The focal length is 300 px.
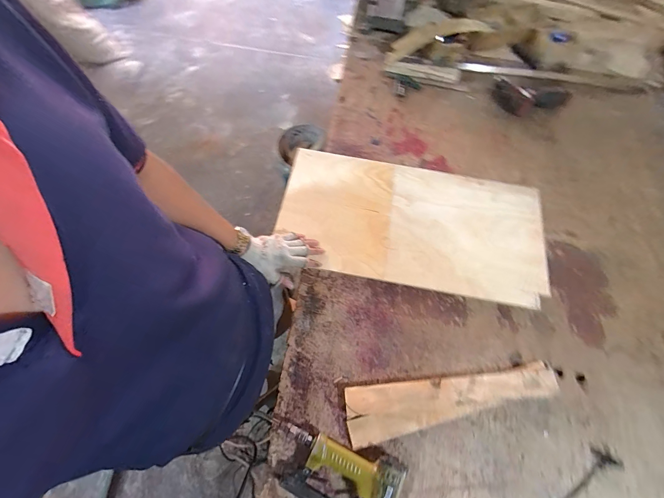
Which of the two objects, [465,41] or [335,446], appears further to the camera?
[465,41]

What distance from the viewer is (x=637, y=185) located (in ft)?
2.53

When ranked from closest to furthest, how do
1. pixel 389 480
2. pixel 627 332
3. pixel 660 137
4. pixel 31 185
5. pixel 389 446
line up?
pixel 31 185
pixel 389 480
pixel 389 446
pixel 627 332
pixel 660 137

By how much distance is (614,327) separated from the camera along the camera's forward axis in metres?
0.65

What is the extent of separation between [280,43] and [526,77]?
69.52 inches

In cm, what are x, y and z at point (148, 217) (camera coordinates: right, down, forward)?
(-16.0, -2.7, 26.3)

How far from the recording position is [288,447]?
54.9 cm

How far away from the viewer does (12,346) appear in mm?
159

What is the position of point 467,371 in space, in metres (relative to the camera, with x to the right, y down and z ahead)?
(0.273, 0.246, 0.608)

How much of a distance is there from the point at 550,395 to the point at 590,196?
0.51m

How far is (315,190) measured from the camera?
0.78 meters

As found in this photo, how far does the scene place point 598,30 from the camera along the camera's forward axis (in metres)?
0.96

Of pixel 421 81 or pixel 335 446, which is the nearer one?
pixel 335 446

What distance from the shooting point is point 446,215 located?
747 mm

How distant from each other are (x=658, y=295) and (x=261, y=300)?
87.4 cm

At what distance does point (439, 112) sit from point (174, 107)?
1627 mm

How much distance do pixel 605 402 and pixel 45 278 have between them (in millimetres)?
856

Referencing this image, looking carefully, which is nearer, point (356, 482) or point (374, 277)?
point (356, 482)

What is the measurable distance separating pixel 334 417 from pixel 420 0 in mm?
1329

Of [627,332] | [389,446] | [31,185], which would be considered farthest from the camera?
[627,332]

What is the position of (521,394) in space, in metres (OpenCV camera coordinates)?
(0.365, 0.281, 0.582)

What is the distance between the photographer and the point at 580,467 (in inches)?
21.67

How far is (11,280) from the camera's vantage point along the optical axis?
162 millimetres
